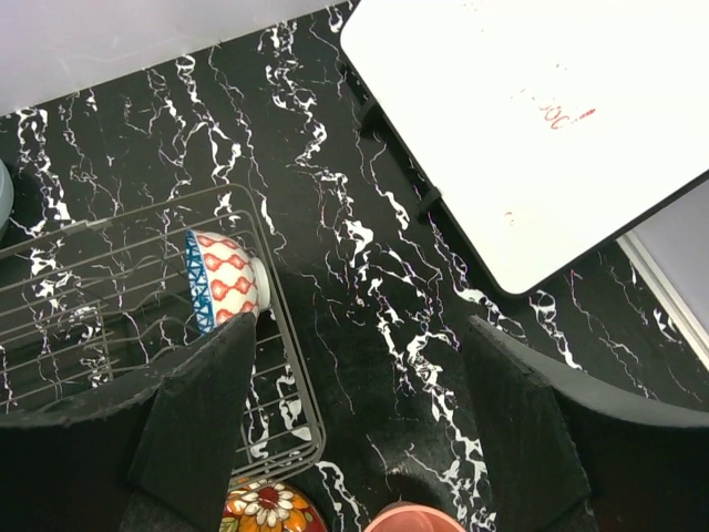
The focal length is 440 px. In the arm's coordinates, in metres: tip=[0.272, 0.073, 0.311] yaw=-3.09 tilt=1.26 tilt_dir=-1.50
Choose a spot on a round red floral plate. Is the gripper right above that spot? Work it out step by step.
Round red floral plate: pixel (261, 507)
Going straight down, the gripper lands at: (379, 407)
Offset right in the picture ≈ -0.109 m
Offset up in the picture ≈ -0.087 m
Picture right, in the arm's axes = (cos(yaw), sin(yaw)) = (cos(-3.09), sin(-3.09)) = (-0.999, -0.052)
Picture up, in the arm's axes = (-sin(yaw), cos(yaw)) = (0.052, -0.999)
Move = offset right · picture right + offset up · picture up = -0.109 · (-0.999, -0.052) + (-0.087) · (0.052, -0.999) = (0.104, 0.093) m
New position = tip + move = (0.272, 0.073) + (0.104, 0.093) = (0.376, 0.166) m
Distance to move = √(0.104² + 0.093²) = 0.140 m
Lined up (within 0.02 m)? 0.140 ≥ 0.02, so no
